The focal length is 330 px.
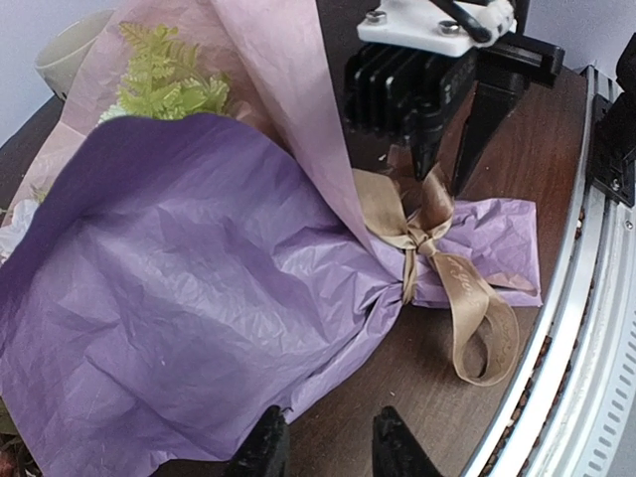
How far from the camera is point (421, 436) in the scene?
194 mm

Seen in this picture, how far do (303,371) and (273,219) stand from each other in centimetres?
8.1

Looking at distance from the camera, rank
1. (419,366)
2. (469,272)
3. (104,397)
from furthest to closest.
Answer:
(419,366) → (469,272) → (104,397)

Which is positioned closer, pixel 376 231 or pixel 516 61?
pixel 516 61

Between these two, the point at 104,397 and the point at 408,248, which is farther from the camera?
the point at 408,248

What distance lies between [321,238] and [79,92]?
243 mm

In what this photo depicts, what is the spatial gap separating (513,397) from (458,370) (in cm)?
6.4

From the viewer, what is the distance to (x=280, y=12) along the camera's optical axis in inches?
5.34

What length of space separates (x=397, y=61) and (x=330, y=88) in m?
0.07

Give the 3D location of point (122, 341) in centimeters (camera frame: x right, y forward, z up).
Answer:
(-9.6, 13.4, -4.4)

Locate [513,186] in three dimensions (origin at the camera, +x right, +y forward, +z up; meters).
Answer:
(0.176, 0.278, 0.059)

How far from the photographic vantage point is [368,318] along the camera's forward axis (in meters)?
0.19

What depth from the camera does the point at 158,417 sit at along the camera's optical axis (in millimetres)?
158

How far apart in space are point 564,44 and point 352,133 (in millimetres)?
451

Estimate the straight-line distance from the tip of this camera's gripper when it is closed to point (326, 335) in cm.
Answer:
7.7

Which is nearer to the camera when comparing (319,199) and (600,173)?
(319,199)

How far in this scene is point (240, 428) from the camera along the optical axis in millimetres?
153

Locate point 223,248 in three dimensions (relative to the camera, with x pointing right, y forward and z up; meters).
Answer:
(-0.048, 0.150, 0.000)

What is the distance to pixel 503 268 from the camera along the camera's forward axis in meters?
0.19

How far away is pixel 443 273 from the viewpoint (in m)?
0.19

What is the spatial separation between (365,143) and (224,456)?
276 millimetres

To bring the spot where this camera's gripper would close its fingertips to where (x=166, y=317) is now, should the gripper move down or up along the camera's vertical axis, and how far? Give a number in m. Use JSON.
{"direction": "up", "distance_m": 0.023}

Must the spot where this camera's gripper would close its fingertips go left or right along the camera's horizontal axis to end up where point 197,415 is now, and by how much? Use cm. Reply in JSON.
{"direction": "left", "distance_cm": 6.6}

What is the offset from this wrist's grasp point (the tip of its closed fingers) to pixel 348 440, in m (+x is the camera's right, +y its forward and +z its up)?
(0.013, 0.102, -0.073)

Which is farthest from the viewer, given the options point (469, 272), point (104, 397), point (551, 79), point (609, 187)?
point (609, 187)

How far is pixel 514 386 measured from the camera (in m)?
0.20

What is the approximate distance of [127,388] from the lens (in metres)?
0.14
